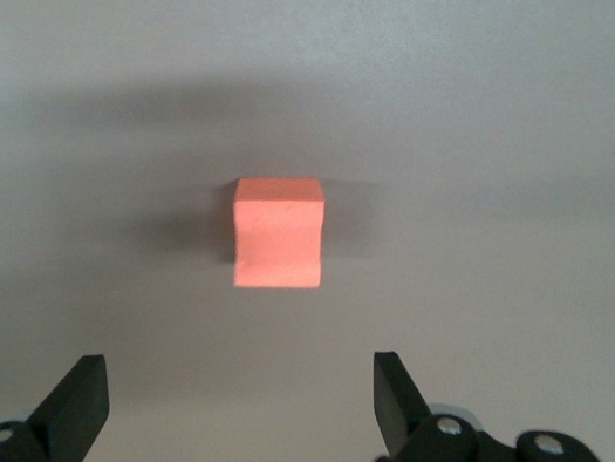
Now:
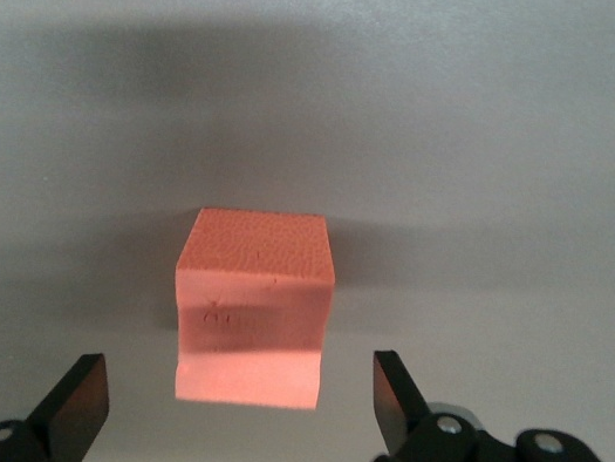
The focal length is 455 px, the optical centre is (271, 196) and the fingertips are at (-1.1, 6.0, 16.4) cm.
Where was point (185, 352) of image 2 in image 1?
[241, 252]
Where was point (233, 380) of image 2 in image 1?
[268, 274]
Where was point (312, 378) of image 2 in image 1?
[315, 269]
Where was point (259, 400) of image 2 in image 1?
[285, 283]
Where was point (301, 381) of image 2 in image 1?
[308, 271]
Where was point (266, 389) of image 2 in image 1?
[288, 275]
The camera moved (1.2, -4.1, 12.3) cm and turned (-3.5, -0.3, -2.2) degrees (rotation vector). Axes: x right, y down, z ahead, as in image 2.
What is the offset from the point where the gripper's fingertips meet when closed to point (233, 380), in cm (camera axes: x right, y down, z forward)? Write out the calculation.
In image 1: (268, 274)
Lens distortion: small
Without the rotation = (268, 274) rotated by (3.5, 0.3, 2.2) degrees = (268, 246)
Parallax in y = 246 − 380 = -134 px
Pixels from centre = 246 − 196 = 50 px
Depth = (focal length × move down − pixels from centre × move ahead) / parallax = (455 × (-4.1) − 50 × 12.3) / (-134) = (-1865.5 − 615) / (-134) = -2480.5 / (-134) = 18.5 cm
Right of the camera = (x − centre x) × depth / focal length = (233 − 271) × 18.5 / 455 = -1.5 cm
Down from the camera = (y − centre y) × depth / focal length = (380 − 196) × 18.5 / 455 = 7.5 cm
From the fingertips = (right, down, depth) − fingertips = (-1.5, 7.5, 18.5) − (-1.1, 6.0, 16.4) = (-0.4, 1.5, 2.1) cm
If I closed now, would that point be between the fingertips? no
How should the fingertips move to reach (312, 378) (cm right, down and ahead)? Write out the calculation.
In image 1: (315, 269)
Lens distortion: small
Without the rotation = (315, 269) rotated by (3.5, 0.3, 2.2) degrees = (315, 242)
Parallax in y = 242 − 378 = -136 px
Pixels from centre = 242 − 196 = 46 px
Depth = (focal length × move down − pixels from centre × move ahead) / parallax = (455 × (-4.1) − 46 × 12.3) / (-136) = (-1865.5 − 565.8) / (-136) = -2431.3 / (-136) = 17.9 cm
Right of the camera = (x − centre x) × depth / focal length = (312 − 271) × 17.9 / 455 = 1.6 cm
Down from the camera = (y − centre y) × depth / focal length = (378 − 196) × 17.9 / 455 = 7.2 cm
From the fingertips = (right, down, depth) − fingertips = (1.6, 7.2, 17.9) − (-1.1, 6.0, 16.4) = (2.7, 1.2, 1.5) cm
If I closed now, would that point be between the fingertips? maybe
